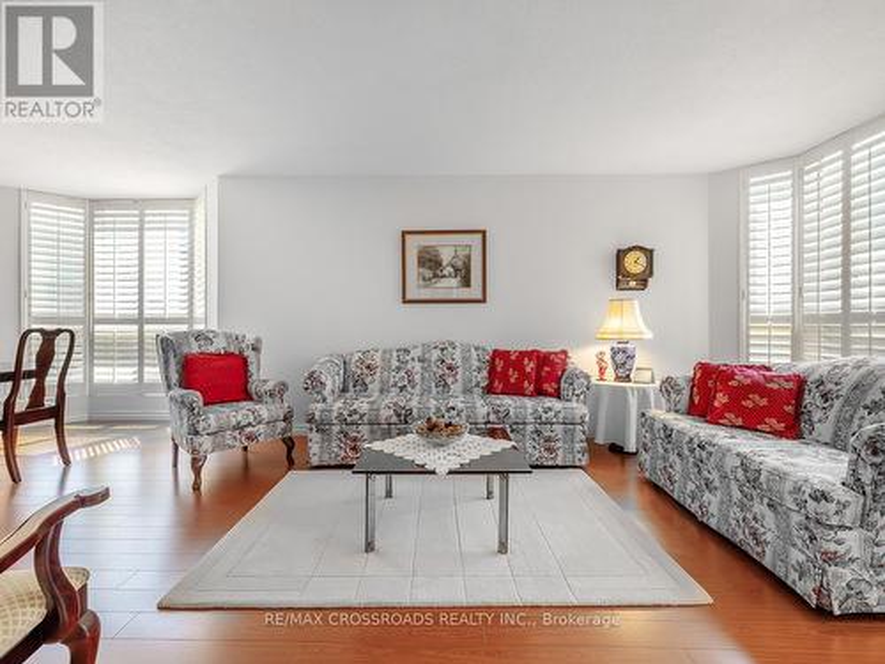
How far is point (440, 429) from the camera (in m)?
2.64
